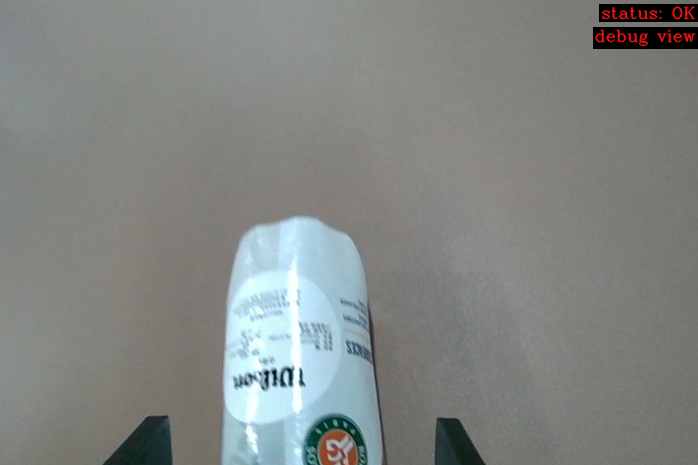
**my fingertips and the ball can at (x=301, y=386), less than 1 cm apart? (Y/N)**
N

